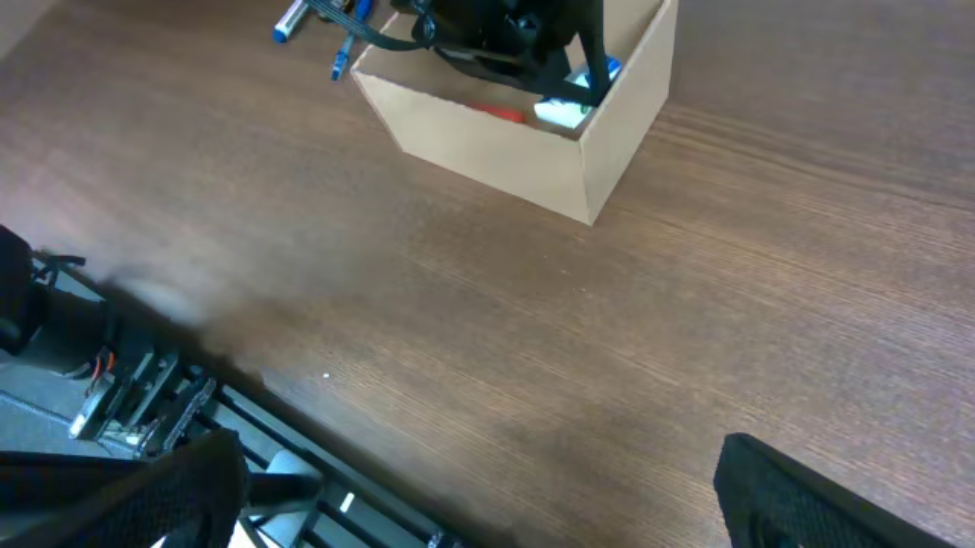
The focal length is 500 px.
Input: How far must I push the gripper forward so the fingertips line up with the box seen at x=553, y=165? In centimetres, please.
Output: 25.2 cm
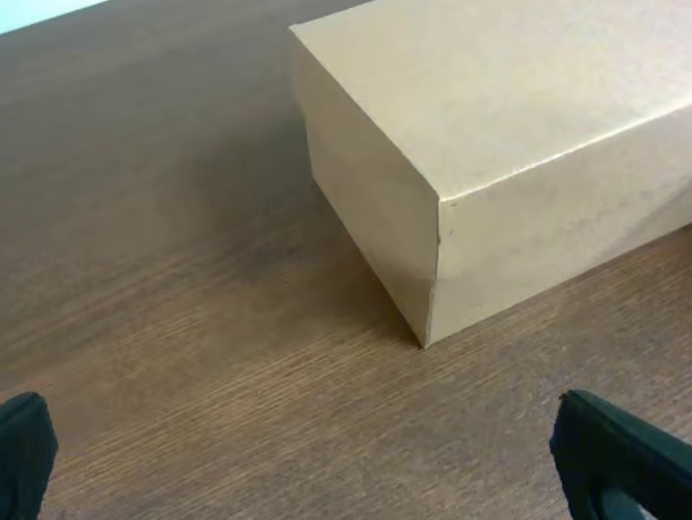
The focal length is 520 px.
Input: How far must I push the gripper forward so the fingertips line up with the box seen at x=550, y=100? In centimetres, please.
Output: 11.8 cm
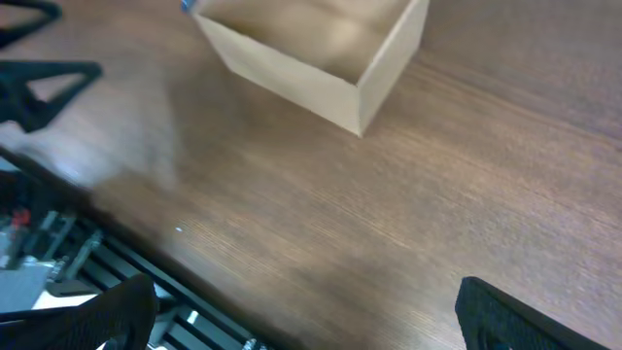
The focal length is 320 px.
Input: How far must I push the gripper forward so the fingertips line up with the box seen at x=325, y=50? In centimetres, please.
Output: 35.1 cm
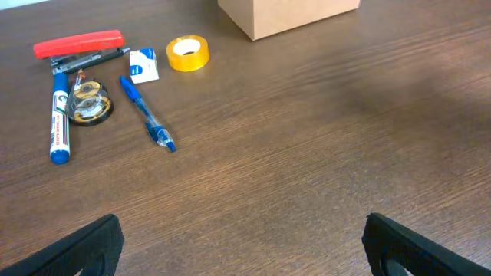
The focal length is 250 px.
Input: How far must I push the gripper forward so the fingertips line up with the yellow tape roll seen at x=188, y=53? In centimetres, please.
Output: 26.4 cm
